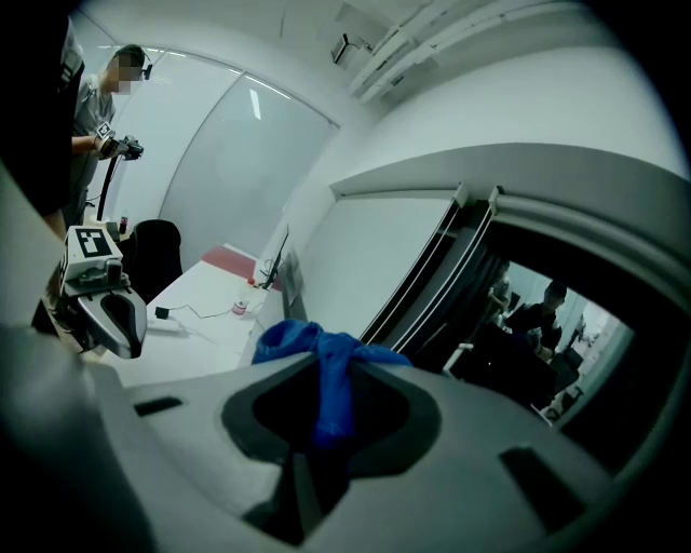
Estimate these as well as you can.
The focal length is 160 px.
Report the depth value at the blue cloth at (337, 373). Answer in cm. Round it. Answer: 10 centimeters
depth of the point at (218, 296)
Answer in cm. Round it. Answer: 74 centimeters
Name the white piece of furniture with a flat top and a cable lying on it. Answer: a desk
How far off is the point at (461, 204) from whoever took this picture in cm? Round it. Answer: 50 centimeters
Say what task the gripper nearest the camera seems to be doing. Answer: picking up or holding blue cloth
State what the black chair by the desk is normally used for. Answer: It is normally used for sitting on.
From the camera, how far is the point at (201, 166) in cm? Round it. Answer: 109 centimeters
